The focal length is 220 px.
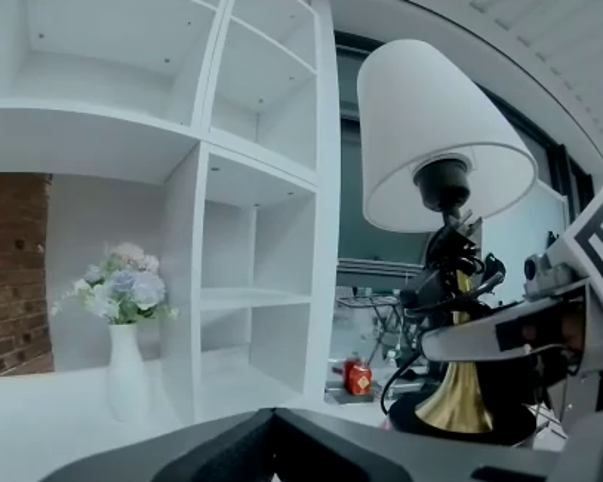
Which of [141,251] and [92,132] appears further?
[141,251]

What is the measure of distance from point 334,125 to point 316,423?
0.856 metres

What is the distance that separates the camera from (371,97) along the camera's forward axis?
18.3 centimetres

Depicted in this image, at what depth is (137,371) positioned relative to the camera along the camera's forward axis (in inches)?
11.54

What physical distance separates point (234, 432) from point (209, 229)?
59.7 cm

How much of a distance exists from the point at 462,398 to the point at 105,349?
652 millimetres

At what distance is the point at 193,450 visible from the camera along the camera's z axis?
48 millimetres

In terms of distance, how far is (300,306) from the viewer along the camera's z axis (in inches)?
19.41

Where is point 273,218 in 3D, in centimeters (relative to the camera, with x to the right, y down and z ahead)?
(-7.3, -5.9, 59.2)

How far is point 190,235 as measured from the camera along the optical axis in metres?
0.303

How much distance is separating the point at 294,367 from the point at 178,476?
50.2cm

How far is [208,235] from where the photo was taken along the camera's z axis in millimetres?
598

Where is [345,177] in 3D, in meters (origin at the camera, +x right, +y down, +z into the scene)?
(0.233, -0.336, 1.201)

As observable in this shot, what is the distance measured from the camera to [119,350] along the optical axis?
28.3cm

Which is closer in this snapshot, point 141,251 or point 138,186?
point 141,251

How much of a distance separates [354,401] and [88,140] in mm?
1356

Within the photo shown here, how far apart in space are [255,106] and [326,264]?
528 millimetres

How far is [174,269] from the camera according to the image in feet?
1.131

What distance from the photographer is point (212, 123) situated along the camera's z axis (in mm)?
582

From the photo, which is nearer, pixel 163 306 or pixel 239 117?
pixel 163 306

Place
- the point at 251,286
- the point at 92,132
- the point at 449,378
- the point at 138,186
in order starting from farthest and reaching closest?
1. the point at 251,286
2. the point at 138,186
3. the point at 92,132
4. the point at 449,378

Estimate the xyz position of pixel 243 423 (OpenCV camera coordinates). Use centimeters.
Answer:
(-2.3, 7.6, 7.2)

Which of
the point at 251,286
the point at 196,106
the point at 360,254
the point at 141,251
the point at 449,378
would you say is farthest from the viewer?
the point at 360,254
